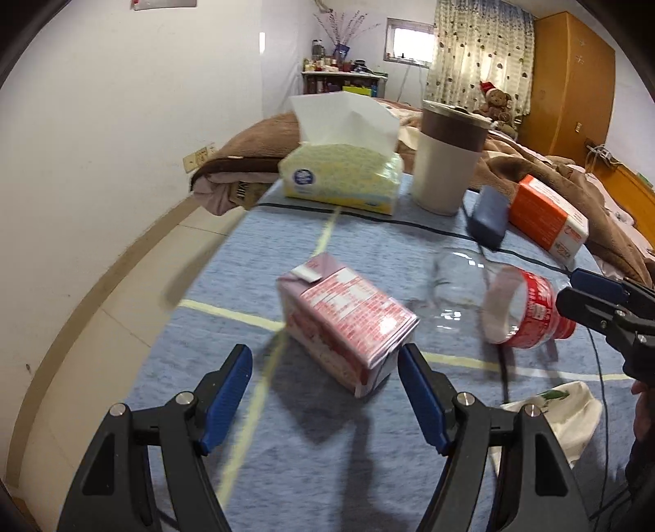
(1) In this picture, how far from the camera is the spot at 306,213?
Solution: 26.6 centimetres
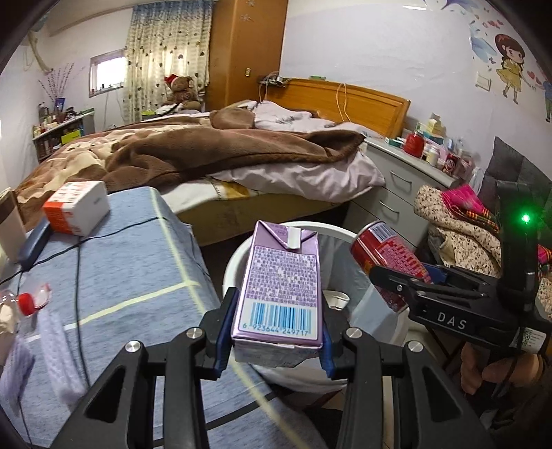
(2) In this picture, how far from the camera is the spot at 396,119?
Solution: 86.5 centimetres
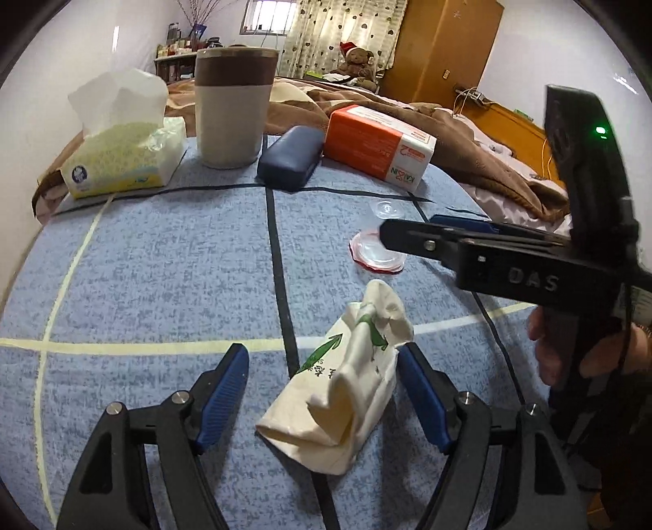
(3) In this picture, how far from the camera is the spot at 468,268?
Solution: 8.2 centimetres
